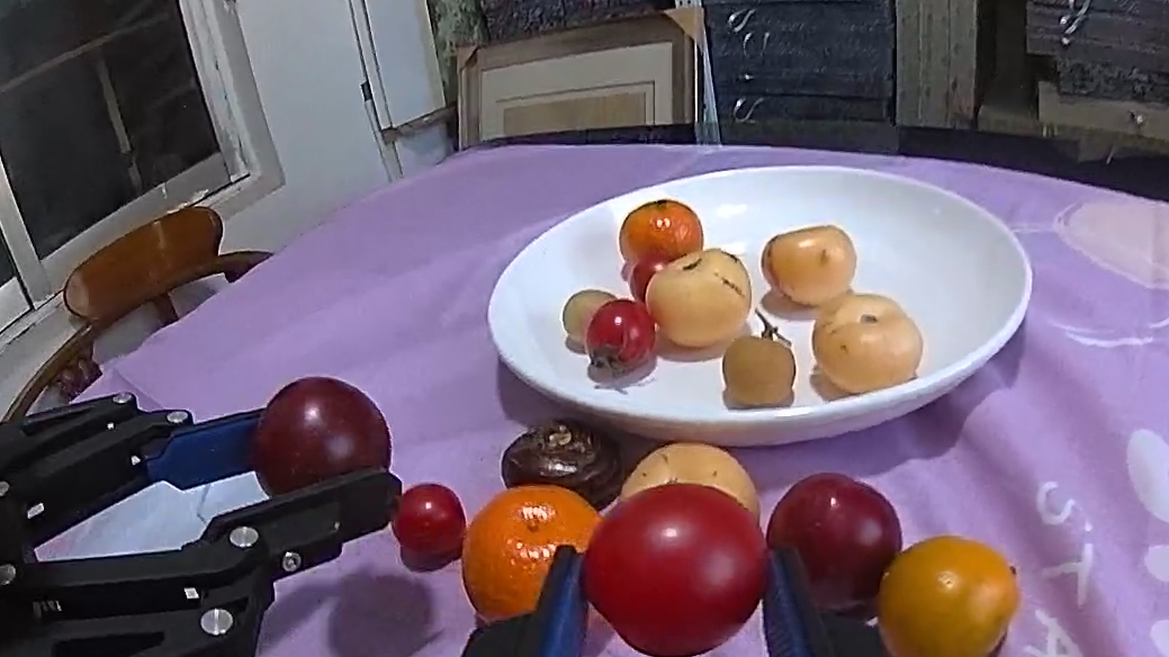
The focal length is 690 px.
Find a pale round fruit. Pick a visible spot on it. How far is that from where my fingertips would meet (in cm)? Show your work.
Where the fingertips would meet: at (676, 588), depth ~ 12.9 cm
Pale round fruit: at (680, 460), depth ~ 21.7 cm
Forward = object depth - fingertip depth = 21.7 - 12.9 = 8.8 cm
Right of the fingertips ~ 0.2 cm
Down from the fingertips ~ -1.7 cm
Distance = sqrt(forward**2 + right**2 + down**2) = sqrt(8.8**2 + 0.2**2 + (-1.7)**2) = 9.0 cm
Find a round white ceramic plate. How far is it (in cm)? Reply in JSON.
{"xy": [936, 252], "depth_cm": 34.3}
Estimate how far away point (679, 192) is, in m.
0.42
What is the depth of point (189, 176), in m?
1.17
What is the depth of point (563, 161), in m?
0.66
